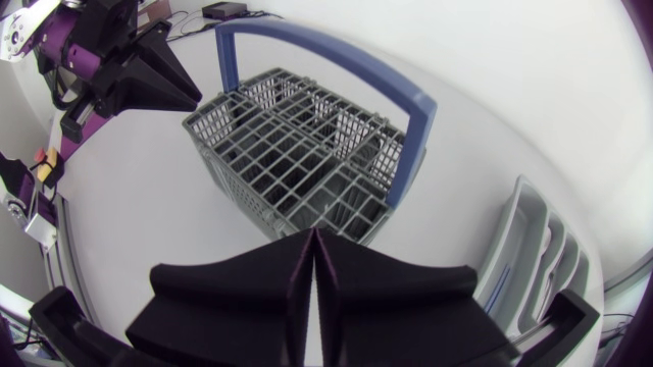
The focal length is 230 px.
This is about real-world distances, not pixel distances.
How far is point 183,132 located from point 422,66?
0.619 meters

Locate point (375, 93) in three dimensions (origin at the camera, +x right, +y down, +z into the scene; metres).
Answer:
(0.125, -0.167, 0.463)

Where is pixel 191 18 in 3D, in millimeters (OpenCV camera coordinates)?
(-641, -781, 862)

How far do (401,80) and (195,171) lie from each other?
0.322 m

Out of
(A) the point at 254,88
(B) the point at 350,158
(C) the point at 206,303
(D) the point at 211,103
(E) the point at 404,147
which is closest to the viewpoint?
(C) the point at 206,303

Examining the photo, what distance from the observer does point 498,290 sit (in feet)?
0.734

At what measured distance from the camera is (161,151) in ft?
1.140

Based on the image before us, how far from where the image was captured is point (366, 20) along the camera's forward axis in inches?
22.72

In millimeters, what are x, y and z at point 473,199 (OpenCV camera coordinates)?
(258, 45, 318)

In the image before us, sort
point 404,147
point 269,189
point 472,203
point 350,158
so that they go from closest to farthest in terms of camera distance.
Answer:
point 404,147 → point 269,189 → point 350,158 → point 472,203

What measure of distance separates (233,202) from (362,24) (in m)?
0.627

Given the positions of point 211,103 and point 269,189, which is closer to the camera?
point 269,189

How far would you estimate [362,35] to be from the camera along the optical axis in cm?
62.2

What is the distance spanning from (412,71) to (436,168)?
0.328m

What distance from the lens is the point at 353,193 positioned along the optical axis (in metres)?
0.181

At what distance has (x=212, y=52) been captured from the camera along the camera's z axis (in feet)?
1.895

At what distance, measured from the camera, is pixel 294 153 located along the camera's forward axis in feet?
0.661

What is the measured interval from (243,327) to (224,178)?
20.9cm

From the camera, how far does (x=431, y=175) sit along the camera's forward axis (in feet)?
1.122

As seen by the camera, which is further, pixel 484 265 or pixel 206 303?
pixel 484 265

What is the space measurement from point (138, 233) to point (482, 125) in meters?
0.699

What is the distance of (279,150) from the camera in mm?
195

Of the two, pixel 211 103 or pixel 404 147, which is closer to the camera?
pixel 404 147
